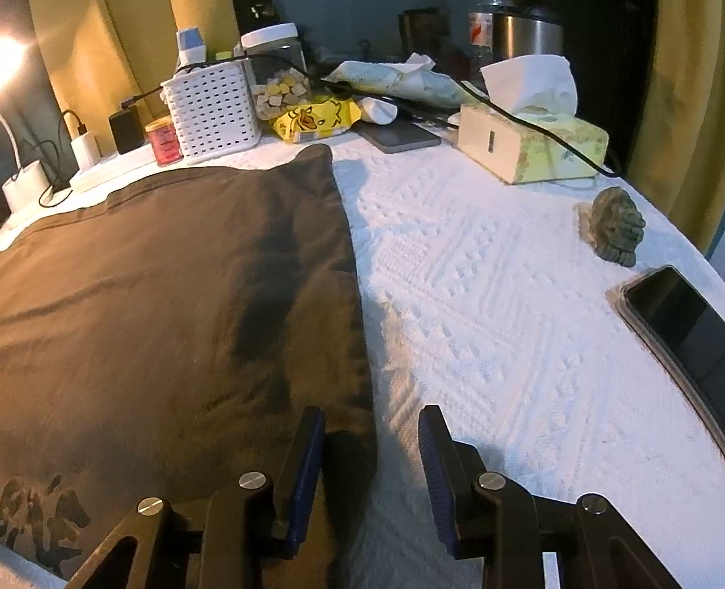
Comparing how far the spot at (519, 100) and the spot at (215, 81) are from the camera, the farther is the spot at (215, 81).
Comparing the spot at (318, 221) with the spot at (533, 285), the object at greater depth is the spot at (318, 221).
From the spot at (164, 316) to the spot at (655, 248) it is 34.0 cm.
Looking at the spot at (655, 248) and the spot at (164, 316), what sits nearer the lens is the spot at (164, 316).
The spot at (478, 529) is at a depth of 6.1 cm.
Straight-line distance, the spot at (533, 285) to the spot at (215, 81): 37.0 cm.
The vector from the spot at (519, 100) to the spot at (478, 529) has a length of 30.0 cm.
